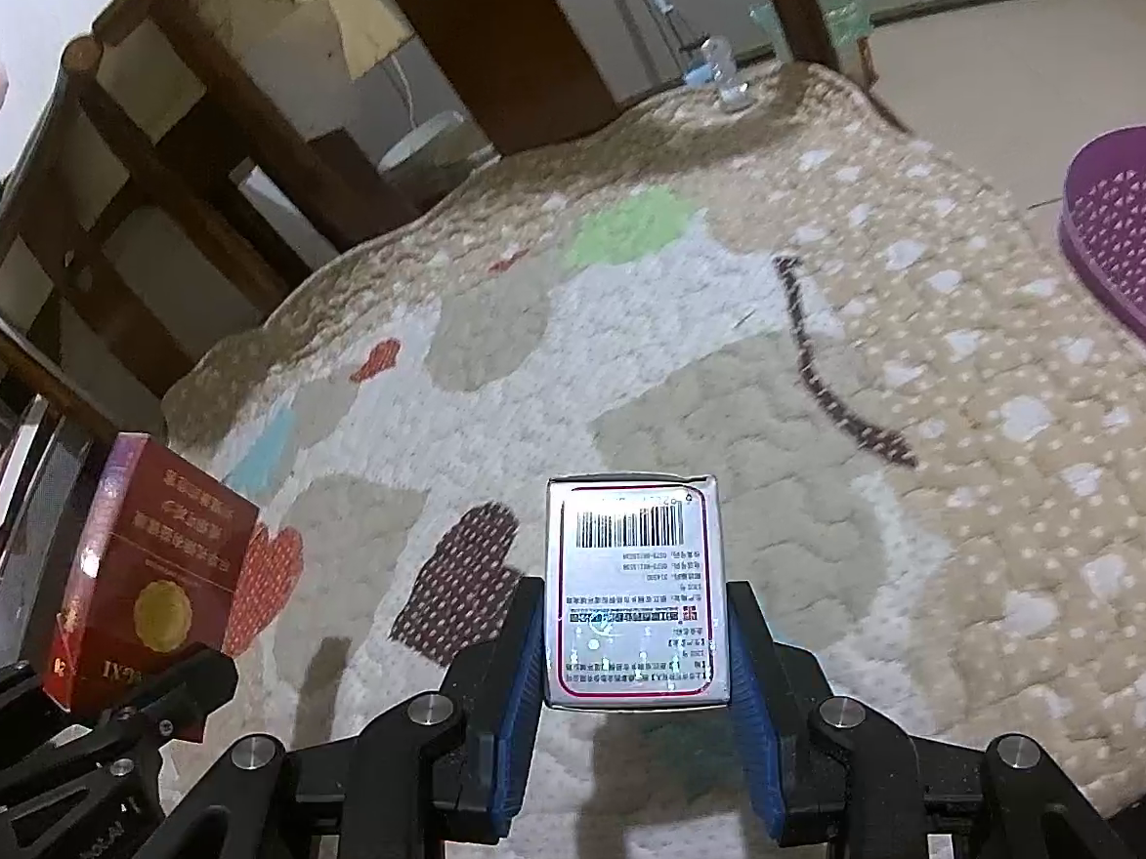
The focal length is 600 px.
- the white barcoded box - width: 3.4 centimetres
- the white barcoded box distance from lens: 11.0 centimetres
